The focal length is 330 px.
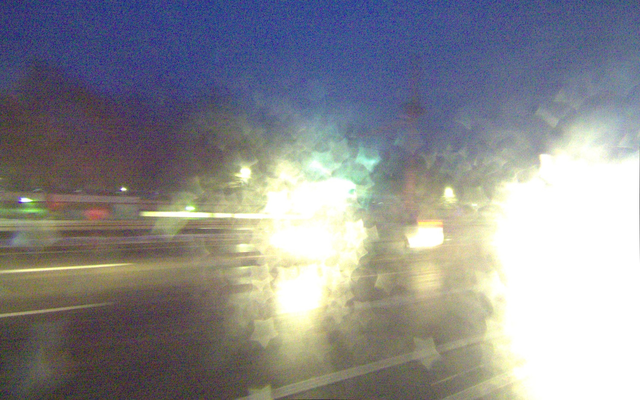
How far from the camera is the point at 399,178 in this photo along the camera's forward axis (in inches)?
1424

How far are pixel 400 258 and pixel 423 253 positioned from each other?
112 centimetres

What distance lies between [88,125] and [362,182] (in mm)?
30064

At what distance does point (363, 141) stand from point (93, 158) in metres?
28.5

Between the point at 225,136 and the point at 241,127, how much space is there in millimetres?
1523

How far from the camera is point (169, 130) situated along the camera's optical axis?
35.6 meters

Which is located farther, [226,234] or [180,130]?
[180,130]

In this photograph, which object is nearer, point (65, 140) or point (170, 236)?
point (170, 236)

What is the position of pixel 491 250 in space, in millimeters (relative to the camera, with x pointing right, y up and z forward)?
(5406, -1491, 10499)

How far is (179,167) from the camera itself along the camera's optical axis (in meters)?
36.6

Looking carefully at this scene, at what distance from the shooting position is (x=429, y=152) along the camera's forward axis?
121 feet

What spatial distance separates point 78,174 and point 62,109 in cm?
718

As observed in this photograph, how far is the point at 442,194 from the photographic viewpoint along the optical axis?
3758 centimetres

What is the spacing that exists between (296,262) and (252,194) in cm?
2198

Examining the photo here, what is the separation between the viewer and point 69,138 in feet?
115

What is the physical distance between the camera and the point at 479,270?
7.41 metres

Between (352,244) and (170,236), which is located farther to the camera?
(170,236)

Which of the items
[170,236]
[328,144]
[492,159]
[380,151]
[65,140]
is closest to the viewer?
[170,236]

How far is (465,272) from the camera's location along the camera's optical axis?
7.21m

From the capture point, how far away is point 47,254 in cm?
826

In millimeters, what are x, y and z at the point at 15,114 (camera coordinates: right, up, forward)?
(-18496, 5098, 19768)

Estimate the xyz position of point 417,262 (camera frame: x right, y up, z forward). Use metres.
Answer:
(2.53, -1.54, 8.76)

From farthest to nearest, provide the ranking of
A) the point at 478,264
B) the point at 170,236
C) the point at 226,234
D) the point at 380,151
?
the point at 380,151 > the point at 226,234 > the point at 170,236 > the point at 478,264
